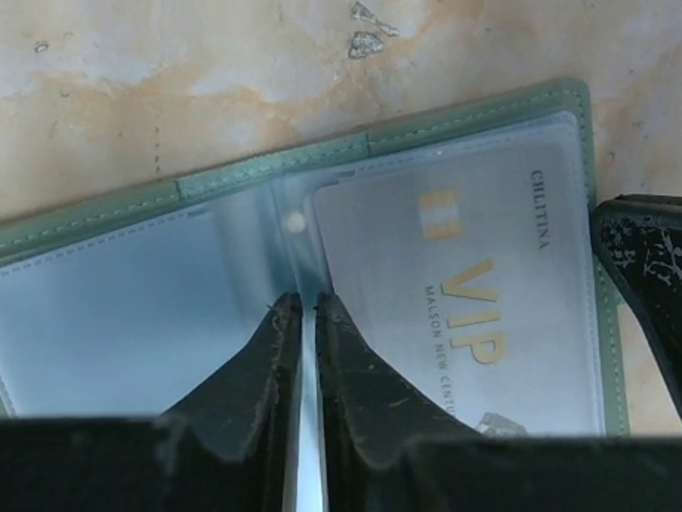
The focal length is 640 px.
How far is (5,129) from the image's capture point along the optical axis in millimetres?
127

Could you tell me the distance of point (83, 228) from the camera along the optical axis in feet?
0.448

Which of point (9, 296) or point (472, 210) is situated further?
point (472, 210)

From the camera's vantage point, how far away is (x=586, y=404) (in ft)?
0.606

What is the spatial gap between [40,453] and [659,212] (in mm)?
144

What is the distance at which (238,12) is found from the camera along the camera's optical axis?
5.21 inches

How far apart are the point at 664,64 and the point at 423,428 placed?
0.428ft

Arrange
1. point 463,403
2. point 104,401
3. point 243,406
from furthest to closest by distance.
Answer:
1. point 463,403
2. point 104,401
3. point 243,406

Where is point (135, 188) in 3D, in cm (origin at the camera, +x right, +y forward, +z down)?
(-4.5, 13.7, -1.5)

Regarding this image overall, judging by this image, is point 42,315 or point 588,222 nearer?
point 42,315

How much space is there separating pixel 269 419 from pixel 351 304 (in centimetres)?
7.8

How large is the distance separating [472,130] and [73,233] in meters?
0.095

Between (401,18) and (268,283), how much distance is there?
0.222 feet

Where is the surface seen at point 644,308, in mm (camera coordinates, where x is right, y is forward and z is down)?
(71, 154, 12)

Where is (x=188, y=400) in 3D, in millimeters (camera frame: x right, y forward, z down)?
(-21, 87, 20)

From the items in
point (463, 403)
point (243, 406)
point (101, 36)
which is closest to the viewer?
point (243, 406)

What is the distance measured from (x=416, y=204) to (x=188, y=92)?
5.9 centimetres

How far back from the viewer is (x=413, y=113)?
149mm

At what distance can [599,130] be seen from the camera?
0.538ft

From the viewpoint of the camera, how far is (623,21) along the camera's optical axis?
157 millimetres

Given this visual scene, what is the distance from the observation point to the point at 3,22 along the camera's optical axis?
0.121m

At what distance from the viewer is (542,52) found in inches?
6.04

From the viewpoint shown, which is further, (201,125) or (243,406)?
(201,125)
